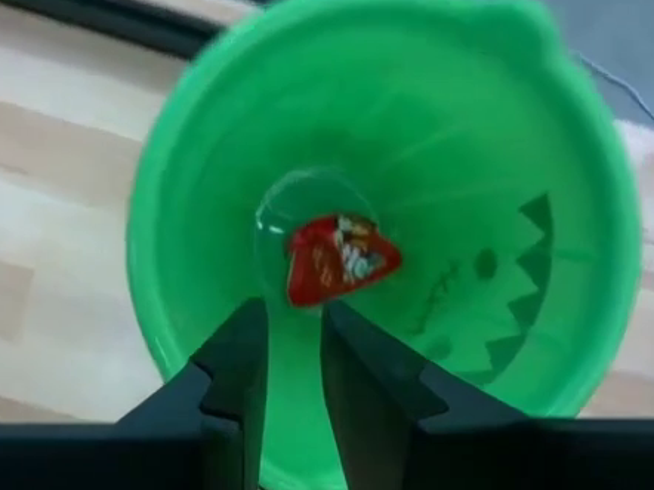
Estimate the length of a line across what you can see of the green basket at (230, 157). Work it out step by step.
Actual size ≈ 16.5 cm
Edges: (137, 310), (621, 139)
Apparent size = √((621 - 137)² + (310 - 139)²) = 513 px
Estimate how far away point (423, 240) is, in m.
0.26
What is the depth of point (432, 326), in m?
0.23
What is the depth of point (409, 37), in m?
0.17
